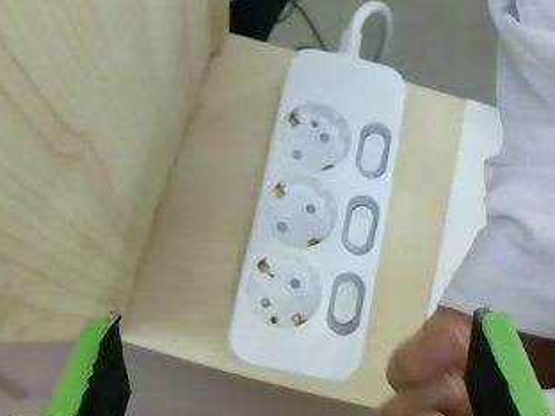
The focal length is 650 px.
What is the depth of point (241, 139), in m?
0.382
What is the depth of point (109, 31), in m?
0.181
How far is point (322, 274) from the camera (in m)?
0.324
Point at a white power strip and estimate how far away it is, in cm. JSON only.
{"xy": [305, 299], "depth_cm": 32.0}
